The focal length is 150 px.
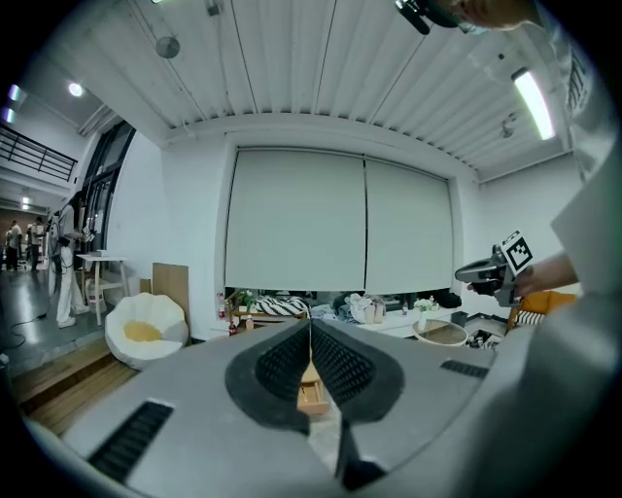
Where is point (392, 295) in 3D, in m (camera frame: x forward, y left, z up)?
(2.140, -1.293, -0.734)

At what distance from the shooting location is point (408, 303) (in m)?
1.981

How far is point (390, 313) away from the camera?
1857 mm

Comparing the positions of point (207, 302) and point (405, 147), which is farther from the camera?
point (405, 147)

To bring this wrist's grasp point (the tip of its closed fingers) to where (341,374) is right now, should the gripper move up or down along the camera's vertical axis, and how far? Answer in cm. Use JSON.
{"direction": "down", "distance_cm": 2.2}

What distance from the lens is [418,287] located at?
191.8cm

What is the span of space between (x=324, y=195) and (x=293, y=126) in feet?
3.108

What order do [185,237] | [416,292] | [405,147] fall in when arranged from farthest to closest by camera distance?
[416,292] > [405,147] > [185,237]

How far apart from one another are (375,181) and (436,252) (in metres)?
1.523

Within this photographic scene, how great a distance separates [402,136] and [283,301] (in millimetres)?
2743

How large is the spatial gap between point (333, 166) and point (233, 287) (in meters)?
2.036

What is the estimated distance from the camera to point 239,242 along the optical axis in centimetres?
168.8

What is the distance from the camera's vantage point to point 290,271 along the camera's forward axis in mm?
1734

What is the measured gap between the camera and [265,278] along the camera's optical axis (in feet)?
5.590

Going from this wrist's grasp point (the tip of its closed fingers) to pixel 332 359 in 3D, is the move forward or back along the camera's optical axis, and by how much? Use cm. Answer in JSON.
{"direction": "back", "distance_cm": 2.9}

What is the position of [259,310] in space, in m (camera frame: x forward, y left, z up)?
(1.214, 0.462, -0.545)

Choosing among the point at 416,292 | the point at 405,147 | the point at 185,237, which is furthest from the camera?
the point at 416,292

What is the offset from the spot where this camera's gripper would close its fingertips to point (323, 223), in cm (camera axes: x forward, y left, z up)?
(167.9, -13.1, 38.1)

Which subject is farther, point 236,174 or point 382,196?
point 382,196

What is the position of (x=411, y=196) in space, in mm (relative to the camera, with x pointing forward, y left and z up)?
(1941, -1536, 814)

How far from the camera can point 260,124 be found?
1427mm

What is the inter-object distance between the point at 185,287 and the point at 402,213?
3.033 m

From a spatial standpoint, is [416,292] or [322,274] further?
[416,292]

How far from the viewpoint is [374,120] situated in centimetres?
150.8

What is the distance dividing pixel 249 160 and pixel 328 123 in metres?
1.143

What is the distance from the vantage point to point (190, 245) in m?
1.430

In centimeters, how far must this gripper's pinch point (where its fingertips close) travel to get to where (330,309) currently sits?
188.3
